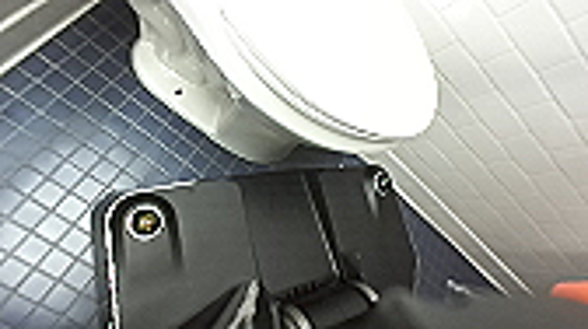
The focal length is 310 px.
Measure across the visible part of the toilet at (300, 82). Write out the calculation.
Actual size ≈ 69.6 cm
Edge pixels: (145, 82), (435, 82)
Size in pixels = 435 - 145 = 290 px
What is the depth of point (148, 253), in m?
0.48
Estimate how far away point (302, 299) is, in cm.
56.7
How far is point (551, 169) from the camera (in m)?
0.83
